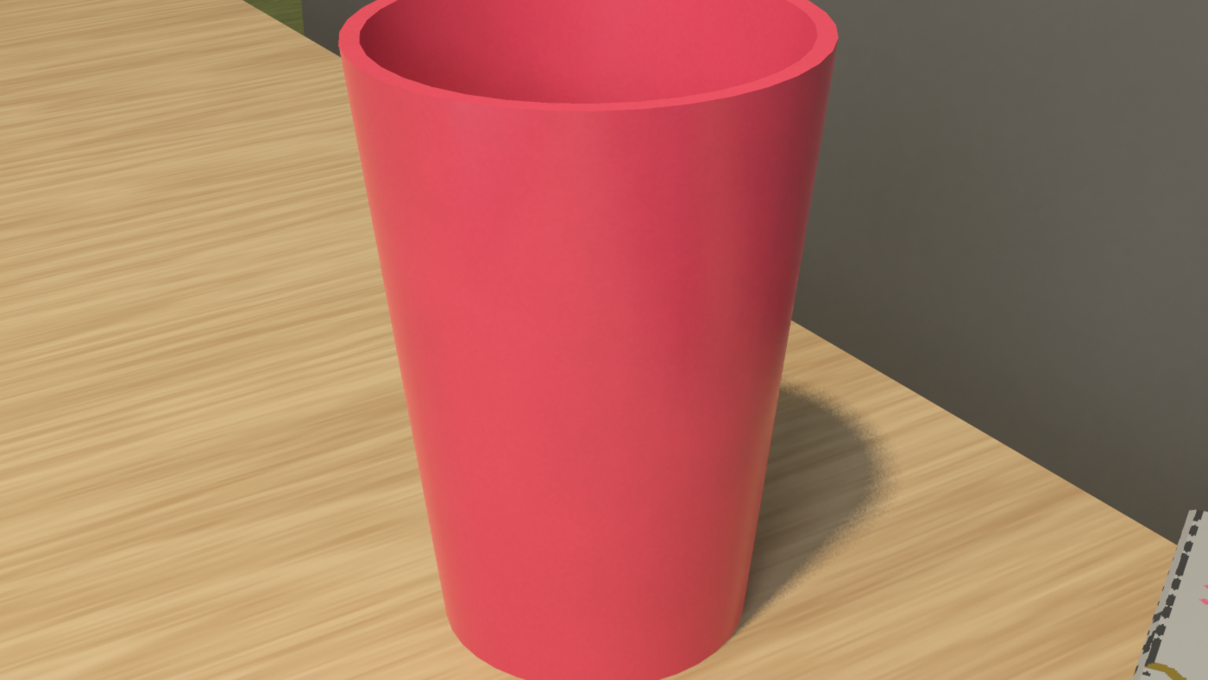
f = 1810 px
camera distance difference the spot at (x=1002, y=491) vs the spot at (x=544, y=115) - 11 centimetres
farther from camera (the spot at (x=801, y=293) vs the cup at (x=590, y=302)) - The spot at (x=801, y=293)
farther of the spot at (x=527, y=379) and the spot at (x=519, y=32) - The spot at (x=519, y=32)
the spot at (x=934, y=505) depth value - 34 centimetres
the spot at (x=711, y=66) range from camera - 30 centimetres
